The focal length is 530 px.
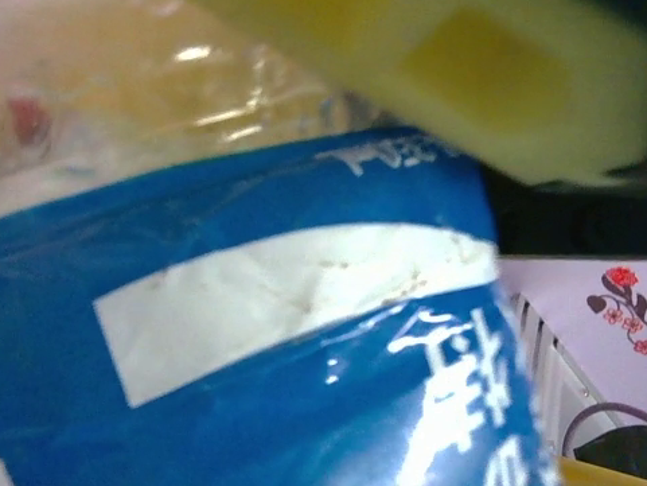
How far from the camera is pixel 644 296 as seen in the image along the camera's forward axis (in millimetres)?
608

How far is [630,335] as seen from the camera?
2.067 feet

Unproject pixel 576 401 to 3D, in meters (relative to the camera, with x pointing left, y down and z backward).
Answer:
(-0.291, 0.184, -0.619)

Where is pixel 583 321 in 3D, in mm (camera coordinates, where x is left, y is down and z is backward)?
(-308, 94, -647)

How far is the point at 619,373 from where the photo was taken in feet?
2.131

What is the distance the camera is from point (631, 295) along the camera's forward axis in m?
0.613

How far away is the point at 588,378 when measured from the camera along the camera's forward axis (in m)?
0.662

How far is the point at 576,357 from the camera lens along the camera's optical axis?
0.665 metres

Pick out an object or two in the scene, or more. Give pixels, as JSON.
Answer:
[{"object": "blue-labelled bottle", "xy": [257, 381]}]

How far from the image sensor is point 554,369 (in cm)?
61.7

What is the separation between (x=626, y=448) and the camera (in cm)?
33.9
